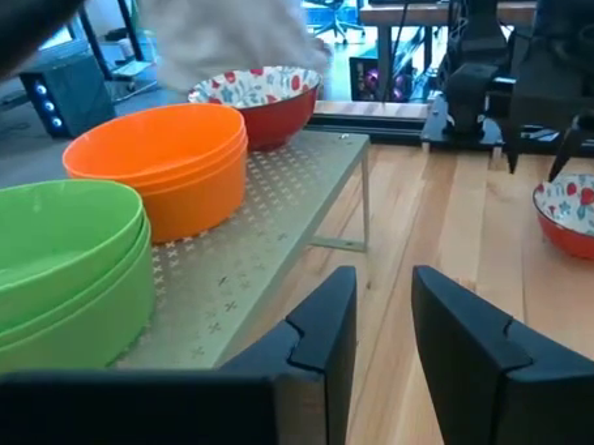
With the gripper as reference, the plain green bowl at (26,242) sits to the left.
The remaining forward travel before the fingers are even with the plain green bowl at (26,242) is 0.122 m.
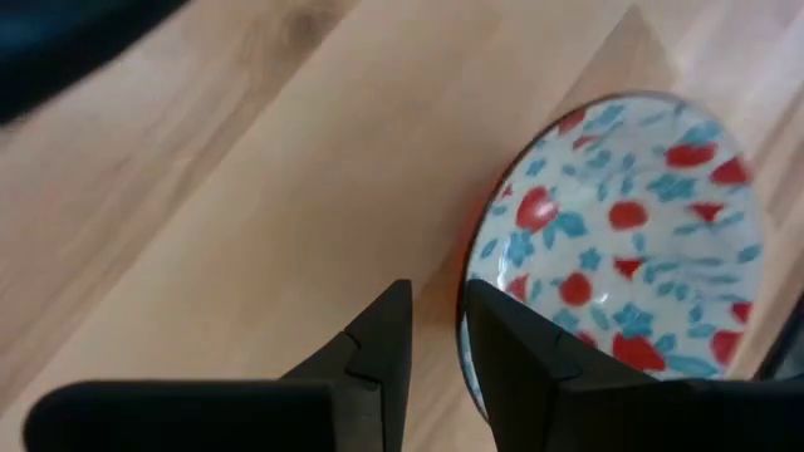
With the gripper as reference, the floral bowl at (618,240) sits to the right.
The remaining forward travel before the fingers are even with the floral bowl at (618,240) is 0.060 m.
